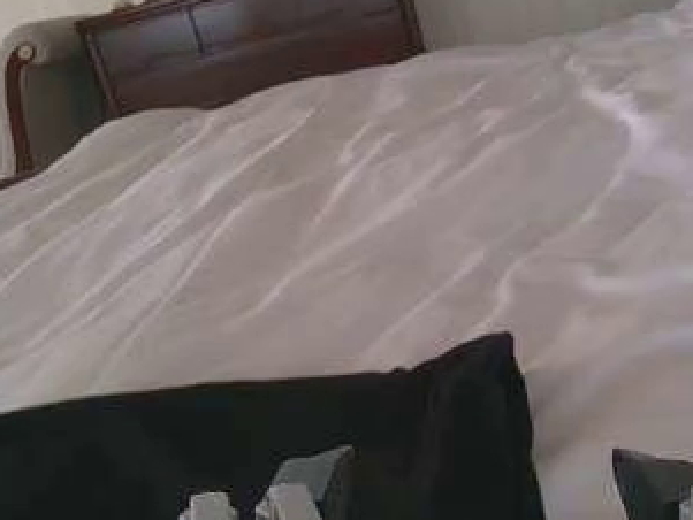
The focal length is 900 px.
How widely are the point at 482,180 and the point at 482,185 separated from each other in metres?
0.013

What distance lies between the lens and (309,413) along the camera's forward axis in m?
0.410

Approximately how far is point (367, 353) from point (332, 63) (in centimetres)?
281.0

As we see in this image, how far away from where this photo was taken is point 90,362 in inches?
21.77

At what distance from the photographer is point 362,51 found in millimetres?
3185

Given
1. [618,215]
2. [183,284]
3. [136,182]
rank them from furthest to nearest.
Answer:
[136,182], [183,284], [618,215]

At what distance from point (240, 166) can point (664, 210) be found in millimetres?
547

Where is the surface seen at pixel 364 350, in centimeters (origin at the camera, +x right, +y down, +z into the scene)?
(1.1, 5.0, 49.6)

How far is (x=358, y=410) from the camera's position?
0.403m

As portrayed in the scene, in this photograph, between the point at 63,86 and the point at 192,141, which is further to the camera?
the point at 63,86

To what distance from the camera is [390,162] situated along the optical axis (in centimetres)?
86.3

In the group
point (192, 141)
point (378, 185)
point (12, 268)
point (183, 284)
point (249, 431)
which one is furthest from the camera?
point (192, 141)

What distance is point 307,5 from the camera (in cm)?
315.9

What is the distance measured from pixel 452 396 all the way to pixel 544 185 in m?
0.361

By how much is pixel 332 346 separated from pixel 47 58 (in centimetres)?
285.0

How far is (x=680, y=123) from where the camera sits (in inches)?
28.98

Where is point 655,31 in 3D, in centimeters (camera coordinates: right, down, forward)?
(51.7, -38.4, 147.4)

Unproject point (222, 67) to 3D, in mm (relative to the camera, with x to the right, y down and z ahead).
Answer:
(-428, -674, 3252)

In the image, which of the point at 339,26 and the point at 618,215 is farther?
the point at 339,26

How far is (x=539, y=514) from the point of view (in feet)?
1.058

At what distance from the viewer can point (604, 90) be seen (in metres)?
0.983

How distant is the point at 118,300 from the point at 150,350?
16.0 cm
